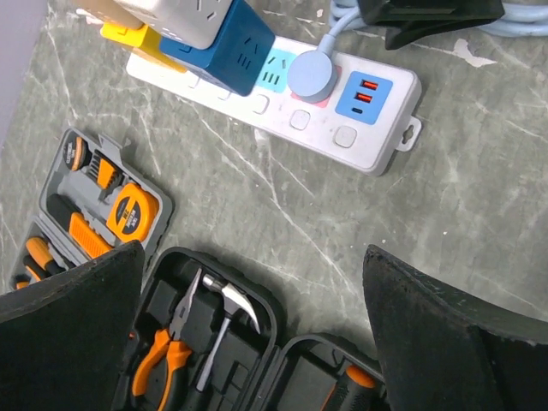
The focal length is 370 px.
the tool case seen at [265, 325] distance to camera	12.2 inches.
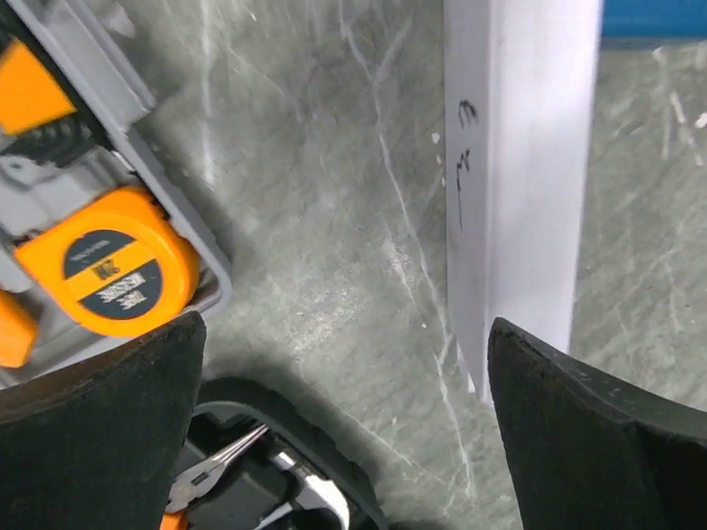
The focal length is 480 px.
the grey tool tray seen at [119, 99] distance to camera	6.7 inches.
